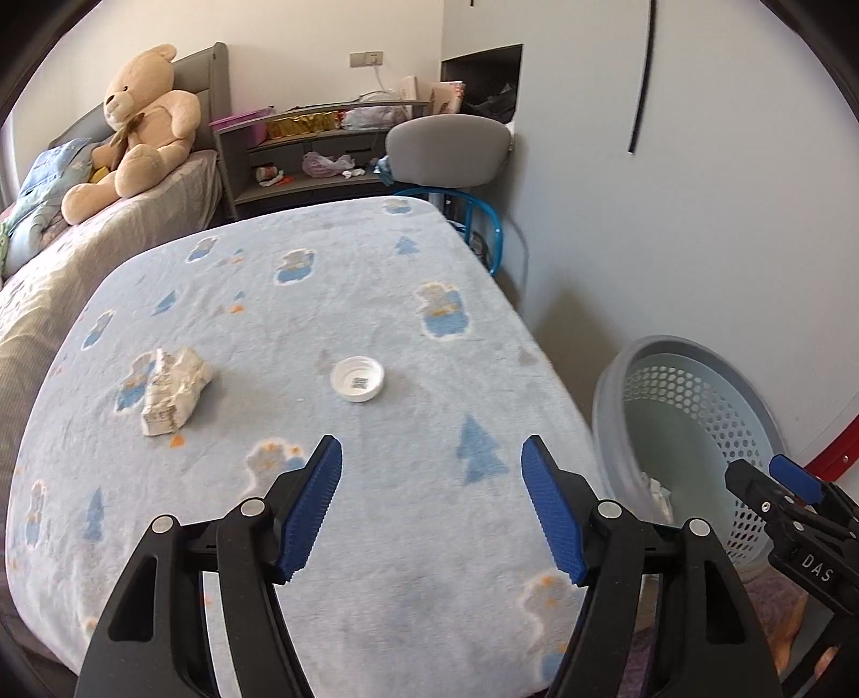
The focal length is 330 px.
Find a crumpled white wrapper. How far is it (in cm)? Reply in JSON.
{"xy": [172, 391], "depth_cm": 21.0}
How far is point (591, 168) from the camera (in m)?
0.524
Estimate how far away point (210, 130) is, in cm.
98.2
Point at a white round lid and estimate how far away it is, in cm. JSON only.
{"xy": [357, 379], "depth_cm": 26.4}
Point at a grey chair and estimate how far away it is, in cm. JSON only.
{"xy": [445, 147], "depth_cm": 74.2}
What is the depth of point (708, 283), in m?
0.333
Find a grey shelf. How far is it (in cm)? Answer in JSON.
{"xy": [311, 155], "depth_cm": 108.4}
